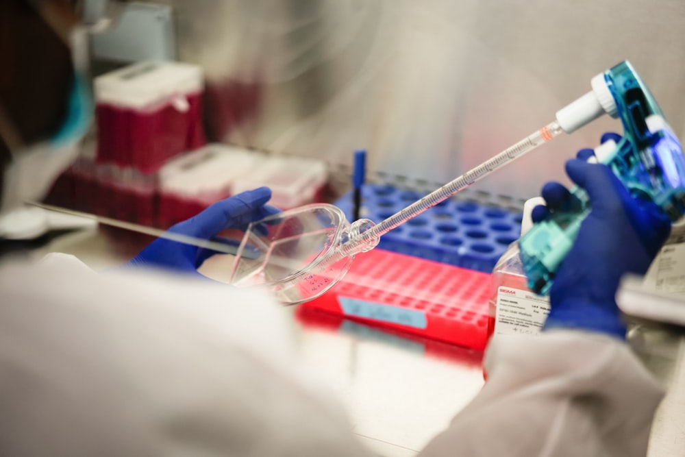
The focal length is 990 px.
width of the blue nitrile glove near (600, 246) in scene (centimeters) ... 10.3
